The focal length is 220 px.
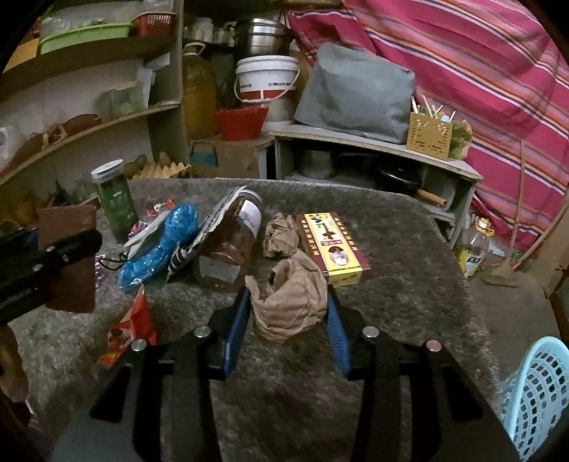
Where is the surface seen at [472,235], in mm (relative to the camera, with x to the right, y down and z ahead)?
(873, 10, 749)

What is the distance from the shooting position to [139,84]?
502 millimetres

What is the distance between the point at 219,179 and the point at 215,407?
41.4 centimetres

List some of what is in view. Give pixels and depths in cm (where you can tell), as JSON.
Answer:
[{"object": "brown slab", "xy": [72, 289]}, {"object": "pale blue plastic basket", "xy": [533, 394]}, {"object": "yellow-and-red carton", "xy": [332, 247], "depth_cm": 24.9}, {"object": "crumpled brown paper bag", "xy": [289, 301], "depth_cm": 10.3}, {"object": "grey printed packet", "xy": [217, 216], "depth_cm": 19.2}]

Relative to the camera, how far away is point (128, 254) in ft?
0.73

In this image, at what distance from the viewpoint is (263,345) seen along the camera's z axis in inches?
6.72

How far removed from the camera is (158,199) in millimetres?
400

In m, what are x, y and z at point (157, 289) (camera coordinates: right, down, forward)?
(-0.150, 0.066, 0.220)

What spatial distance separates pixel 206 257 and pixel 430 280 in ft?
0.83

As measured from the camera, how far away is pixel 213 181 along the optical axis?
0.44m

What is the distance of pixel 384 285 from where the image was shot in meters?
0.22

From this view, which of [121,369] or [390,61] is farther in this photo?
[390,61]

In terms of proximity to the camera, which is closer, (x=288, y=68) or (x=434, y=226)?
(x=434, y=226)

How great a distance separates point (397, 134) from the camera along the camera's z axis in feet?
2.08

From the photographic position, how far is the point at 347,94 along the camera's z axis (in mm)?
645

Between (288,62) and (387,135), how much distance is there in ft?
1.78

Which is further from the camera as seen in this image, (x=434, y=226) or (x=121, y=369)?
(x=434, y=226)

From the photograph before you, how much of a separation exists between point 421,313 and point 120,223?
1.379ft
